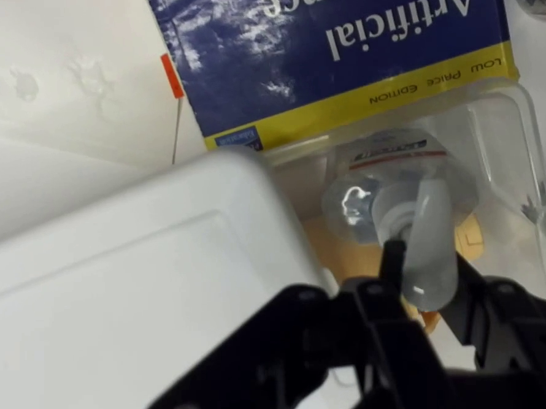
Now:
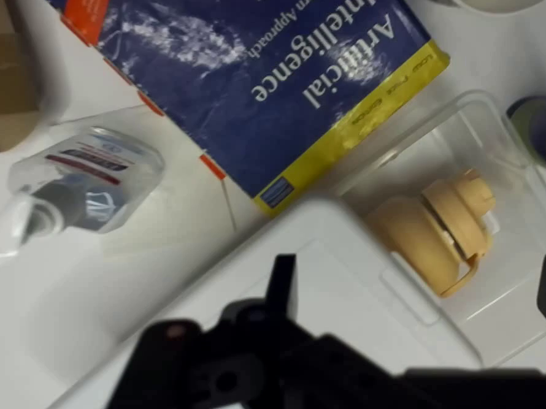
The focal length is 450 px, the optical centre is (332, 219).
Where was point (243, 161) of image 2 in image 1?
[212, 84]
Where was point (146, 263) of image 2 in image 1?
[40, 164]
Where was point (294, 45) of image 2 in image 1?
out of view
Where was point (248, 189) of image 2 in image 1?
[202, 122]
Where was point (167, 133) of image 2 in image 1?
[136, 12]
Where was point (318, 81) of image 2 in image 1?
[350, 26]
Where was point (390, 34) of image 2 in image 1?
[464, 10]
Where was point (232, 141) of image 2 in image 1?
[209, 51]
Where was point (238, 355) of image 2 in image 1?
on the gripper
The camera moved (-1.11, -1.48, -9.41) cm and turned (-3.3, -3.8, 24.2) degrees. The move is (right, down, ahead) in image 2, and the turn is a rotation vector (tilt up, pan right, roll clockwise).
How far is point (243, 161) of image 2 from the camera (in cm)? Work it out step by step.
Match in image 1: (212, 84)
Lens distortion: small
Corrected for the turn = (212, 84) rotated by (3.3, 3.8, -24.2) degrees = (191, 114)
Disparity in x = 191 - 243 = -52 px
Pixels from centre = 191 - 332 = -141 px
Depth = (focal length × move right - pixels from centre × move ahead) / disparity = (450 × (-1.11) - (-141) × (-9.41)) / (-52) = (-499.5 - 1326.81) / (-52) = -1826.31 / (-52) = 35.1 cm
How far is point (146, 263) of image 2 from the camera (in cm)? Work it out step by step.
Match in image 1: (40, 164)
Lens distortion: small
Corrected for the turn = (40, 164) rotated by (3.3, 3.8, -24.2) degrees = (78, 255)
Disparity in x = 78 - 146 = -68 px
Pixels from centre = 78 - 332 = -254 px
Depth = (focal length × move right - pixels from centre × move ahead) / disparity = (450 × (-1.11) - (-254) × (-9.41)) / (-68) = (-499.5 - 2390.14) / (-68) = -2889.64 / (-68) = 42.5 cm
